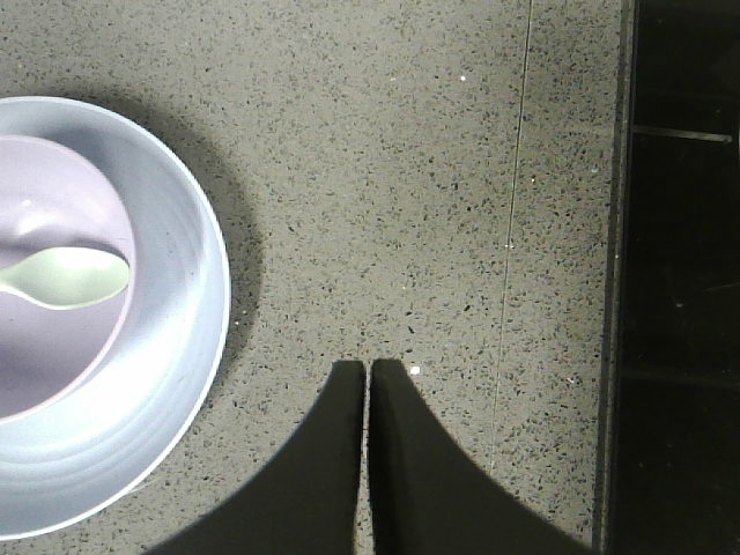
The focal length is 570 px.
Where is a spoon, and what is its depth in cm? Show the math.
Position in the image: (60, 278)
Edge pixels: (64, 246), (64, 309)
Span in the image = 309 − 246 = 63 px
Real span ≈ 3.4 cm
Depth = focal length × real span ÷ span in the image = 570 × 3.4 ÷ 63 = 30.8 cm
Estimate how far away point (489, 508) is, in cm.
6.7
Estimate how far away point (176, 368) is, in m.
0.300
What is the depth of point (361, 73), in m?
0.341
